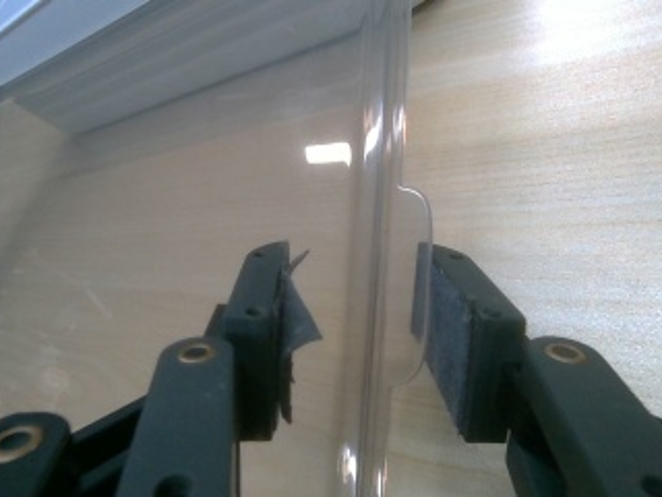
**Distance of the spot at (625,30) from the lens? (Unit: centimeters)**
13.7 cm

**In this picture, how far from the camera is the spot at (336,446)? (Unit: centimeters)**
10.6 cm

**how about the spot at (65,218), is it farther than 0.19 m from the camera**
yep

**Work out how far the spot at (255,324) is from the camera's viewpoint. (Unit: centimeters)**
7.1 cm

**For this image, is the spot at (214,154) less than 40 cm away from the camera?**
yep

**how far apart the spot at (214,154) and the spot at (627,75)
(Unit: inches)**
6.3 in

